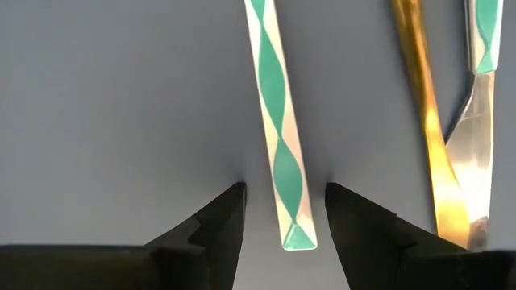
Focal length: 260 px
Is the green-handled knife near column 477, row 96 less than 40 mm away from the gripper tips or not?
No.

